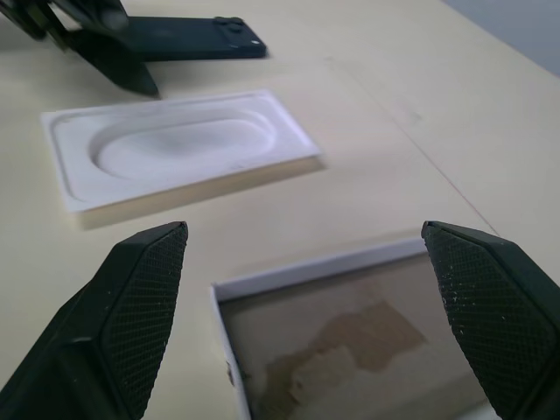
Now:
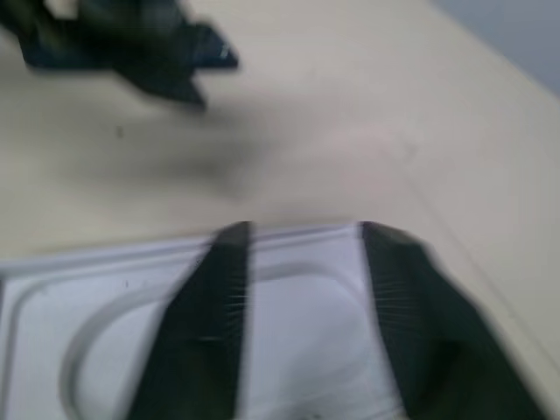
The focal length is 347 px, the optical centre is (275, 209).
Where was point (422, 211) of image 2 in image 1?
[418, 164]
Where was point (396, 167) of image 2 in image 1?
[397, 131]
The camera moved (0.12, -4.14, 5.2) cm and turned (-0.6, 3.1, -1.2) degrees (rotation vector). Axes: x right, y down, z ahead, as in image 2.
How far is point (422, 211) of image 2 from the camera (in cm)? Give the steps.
In image 1: (418, 164)
Lens distortion: small
With the camera's turn undone = (418, 164) rotated by (0.6, -3.1, 1.2) degrees = (398, 164)
Disparity in y = 164 - 211 = -47 px
Pixels from centre = 164 - 209 = -45 px
Depth = (focal length * move down - pixels from centre * move ahead) / disparity = (347 * (-4.14) - (-45) * 5.2) / (-47) = (-1436.58 - (-234)) / (-47) = -1202.58 / (-47) = 25.6 cm
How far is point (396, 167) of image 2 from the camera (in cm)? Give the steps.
In image 1: (397, 131)
Lens distortion: small
With the camera's turn undone = (397, 131) rotated by (0.6, -3.1, 1.2) degrees = (378, 131)
Disparity in y = 131 - 167 = -36 px
Pixels from centre = 131 - 209 = -78 px
Depth = (focal length * move down - pixels from centre * move ahead) / disparity = (347 * (-4.14) - (-78) * 5.2) / (-36) = (-1436.58 - (-405.6)) / (-36) = -1030.98 / (-36) = 28.6 cm
